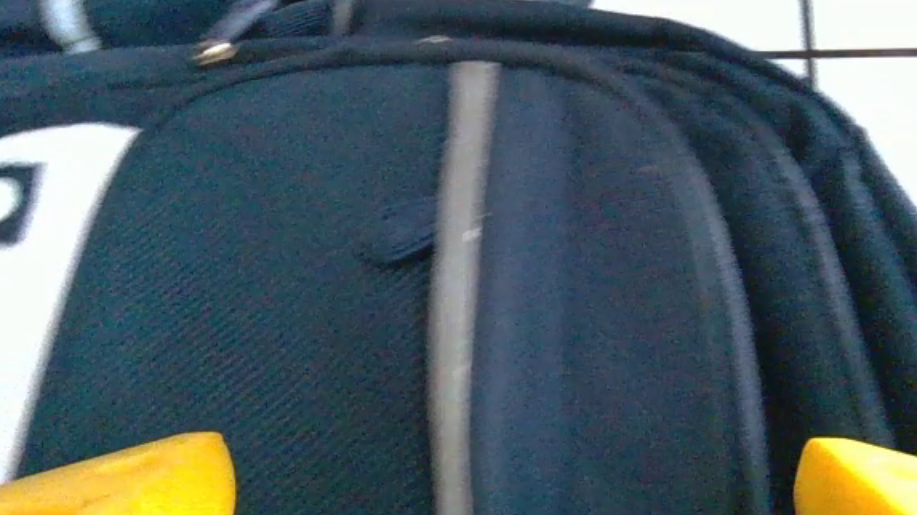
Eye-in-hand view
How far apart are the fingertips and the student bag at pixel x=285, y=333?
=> 7.4cm
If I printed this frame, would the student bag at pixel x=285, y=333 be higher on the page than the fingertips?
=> yes
